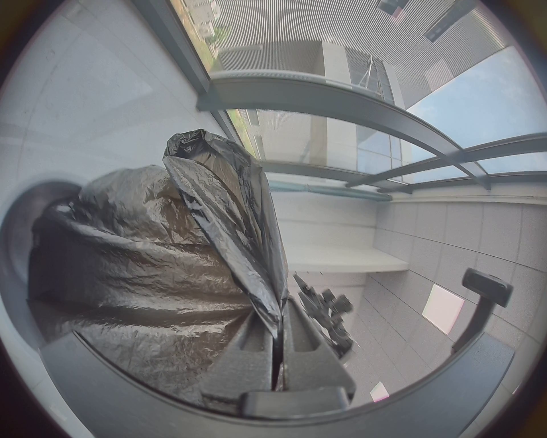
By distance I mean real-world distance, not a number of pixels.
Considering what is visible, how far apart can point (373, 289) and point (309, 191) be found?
2.084 metres

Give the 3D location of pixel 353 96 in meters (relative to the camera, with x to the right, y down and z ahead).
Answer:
(0.368, -0.558, 0.500)

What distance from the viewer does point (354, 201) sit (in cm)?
223.4

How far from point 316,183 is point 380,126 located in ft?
5.541

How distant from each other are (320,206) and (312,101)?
1879 millimetres

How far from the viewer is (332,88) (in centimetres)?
49.8

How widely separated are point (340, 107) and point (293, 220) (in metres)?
1.876

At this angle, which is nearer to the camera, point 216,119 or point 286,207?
point 216,119

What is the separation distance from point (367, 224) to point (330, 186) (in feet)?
2.983

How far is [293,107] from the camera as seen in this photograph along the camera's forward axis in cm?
54.2

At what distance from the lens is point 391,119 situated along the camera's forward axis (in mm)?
498

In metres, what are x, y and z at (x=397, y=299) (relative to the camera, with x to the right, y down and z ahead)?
(1.825, 1.182, 1.610)

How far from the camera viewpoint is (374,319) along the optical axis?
199.5 cm

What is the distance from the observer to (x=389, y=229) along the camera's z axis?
1.881 meters

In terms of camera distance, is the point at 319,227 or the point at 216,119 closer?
the point at 216,119

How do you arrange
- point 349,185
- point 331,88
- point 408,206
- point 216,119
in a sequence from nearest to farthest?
point 331,88, point 216,119, point 408,206, point 349,185

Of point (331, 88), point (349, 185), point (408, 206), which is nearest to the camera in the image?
point (331, 88)

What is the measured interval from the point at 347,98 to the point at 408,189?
169.6 centimetres

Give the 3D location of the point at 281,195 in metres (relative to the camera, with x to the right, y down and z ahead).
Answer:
(0.135, -0.368, 2.286)

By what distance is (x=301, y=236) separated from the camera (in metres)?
2.324

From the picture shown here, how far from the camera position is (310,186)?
2.155 meters

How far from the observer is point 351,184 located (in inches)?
77.88

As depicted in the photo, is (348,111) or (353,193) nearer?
(348,111)
